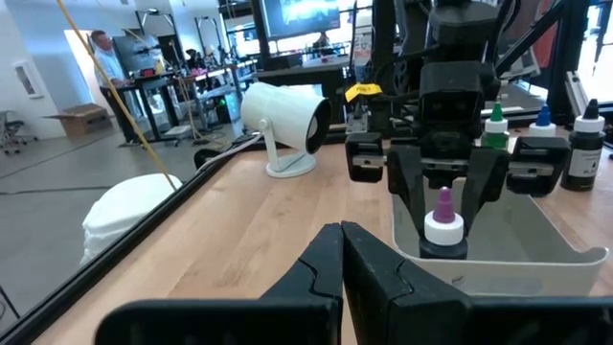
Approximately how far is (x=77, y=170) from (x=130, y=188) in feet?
10.673

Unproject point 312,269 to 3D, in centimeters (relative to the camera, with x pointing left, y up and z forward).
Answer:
(-0.1, -2.1, 7.0)

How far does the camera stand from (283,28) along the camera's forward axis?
50.21 inches

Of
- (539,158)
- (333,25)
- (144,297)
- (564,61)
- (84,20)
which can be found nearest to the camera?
(539,158)

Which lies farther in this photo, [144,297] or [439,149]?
[144,297]

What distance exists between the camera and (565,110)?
25.10 inches

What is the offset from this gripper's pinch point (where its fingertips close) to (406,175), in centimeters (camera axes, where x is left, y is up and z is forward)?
(-7.4, 1.9, 15.7)

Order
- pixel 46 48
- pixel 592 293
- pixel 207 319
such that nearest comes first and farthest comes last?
pixel 207 319, pixel 592 293, pixel 46 48

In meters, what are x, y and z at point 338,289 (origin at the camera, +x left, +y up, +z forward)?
(-0.006, -0.023, 0.062)

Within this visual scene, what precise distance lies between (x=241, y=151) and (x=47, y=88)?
19.608ft

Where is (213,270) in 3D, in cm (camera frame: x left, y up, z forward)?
(12.0, -11.9, 38.8)

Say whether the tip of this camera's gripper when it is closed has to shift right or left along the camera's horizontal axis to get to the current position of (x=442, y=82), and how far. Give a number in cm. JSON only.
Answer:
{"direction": "right", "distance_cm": 10.1}

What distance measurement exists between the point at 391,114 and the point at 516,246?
0.463 meters

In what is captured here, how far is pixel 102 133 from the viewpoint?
5303 millimetres

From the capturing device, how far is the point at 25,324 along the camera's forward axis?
0.327 metres

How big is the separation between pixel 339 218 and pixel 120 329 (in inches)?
16.78

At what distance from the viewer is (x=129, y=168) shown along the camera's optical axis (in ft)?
11.744

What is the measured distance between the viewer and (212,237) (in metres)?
0.463

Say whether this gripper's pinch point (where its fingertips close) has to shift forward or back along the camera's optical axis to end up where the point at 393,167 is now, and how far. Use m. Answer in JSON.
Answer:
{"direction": "forward", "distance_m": 0.171}

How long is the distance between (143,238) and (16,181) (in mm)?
4576

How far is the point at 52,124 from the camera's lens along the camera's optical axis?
5136mm

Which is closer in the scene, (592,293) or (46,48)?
(592,293)

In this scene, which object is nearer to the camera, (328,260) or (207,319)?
(207,319)

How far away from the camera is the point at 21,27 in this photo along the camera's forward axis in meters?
4.648

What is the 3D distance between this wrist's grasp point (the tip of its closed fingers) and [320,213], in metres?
0.368

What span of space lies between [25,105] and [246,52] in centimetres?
369.6

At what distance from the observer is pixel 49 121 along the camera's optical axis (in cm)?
511.9
